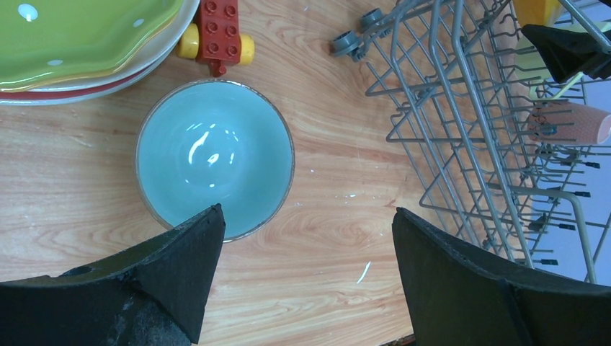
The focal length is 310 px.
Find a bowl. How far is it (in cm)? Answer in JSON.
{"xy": [215, 155], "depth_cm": 25.5}
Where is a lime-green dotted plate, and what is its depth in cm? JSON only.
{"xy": [68, 39], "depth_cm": 16.8}
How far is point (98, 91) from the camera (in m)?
0.200
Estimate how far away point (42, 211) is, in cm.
21.7
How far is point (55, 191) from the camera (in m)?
0.220
